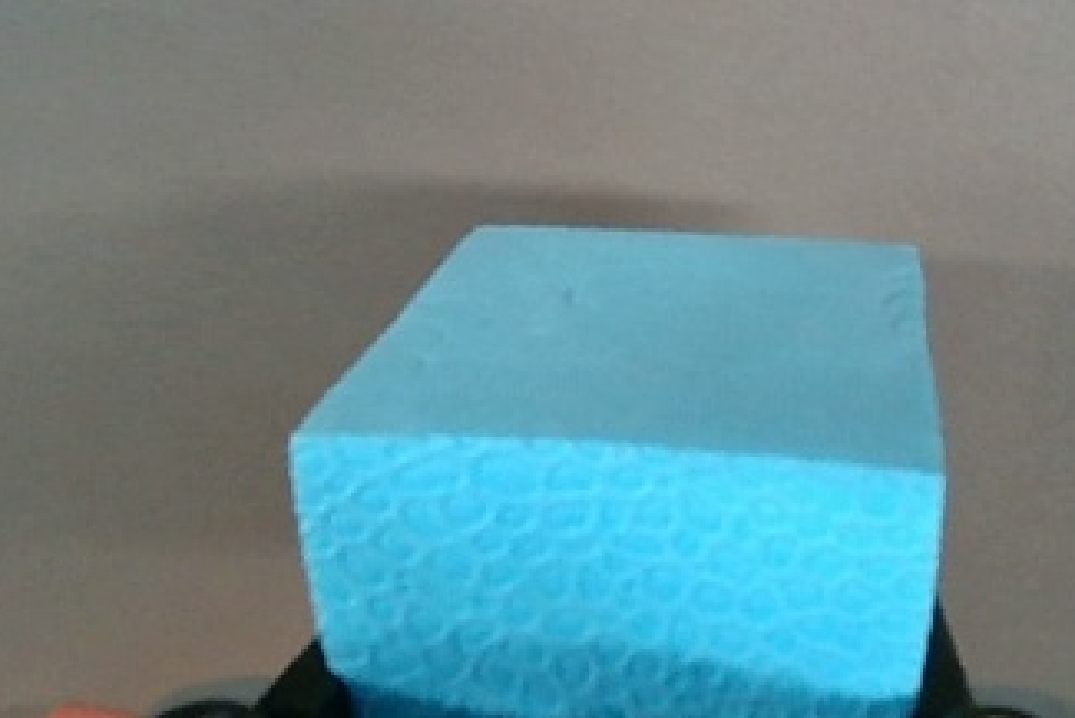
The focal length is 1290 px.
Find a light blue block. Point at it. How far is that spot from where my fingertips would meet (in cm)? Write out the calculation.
Where the fingertips would meet: pixel (651, 657), depth ≈ 16.4 cm
Light blue block: pixel (623, 488), depth ≈ 11.3 cm
Forward = object depth - fingertip depth = 11.3 - 16.4 = -5.1 cm
Right of the fingertips ≈ 0.1 cm
Down from the fingertips ≈ -3.4 cm
Distance = √(forward² + right² + down²) = √((-5.1)² + 0.1² + (-3.4)²) = 6.1 cm
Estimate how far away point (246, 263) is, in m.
0.23
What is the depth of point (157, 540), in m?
0.23
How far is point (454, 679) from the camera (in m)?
0.12
